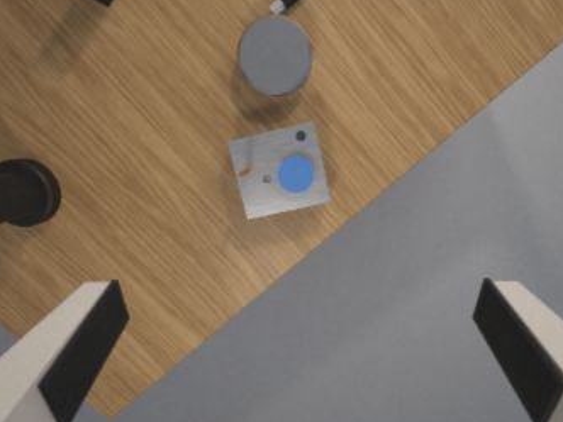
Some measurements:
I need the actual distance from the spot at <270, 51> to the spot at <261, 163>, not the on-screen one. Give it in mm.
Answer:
124
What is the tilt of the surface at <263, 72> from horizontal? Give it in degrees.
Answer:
0
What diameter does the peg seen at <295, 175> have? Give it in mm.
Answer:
41
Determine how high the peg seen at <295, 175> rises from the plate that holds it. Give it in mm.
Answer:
9
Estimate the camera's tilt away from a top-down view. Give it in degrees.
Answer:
15
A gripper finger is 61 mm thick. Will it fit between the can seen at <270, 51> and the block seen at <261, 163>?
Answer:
No
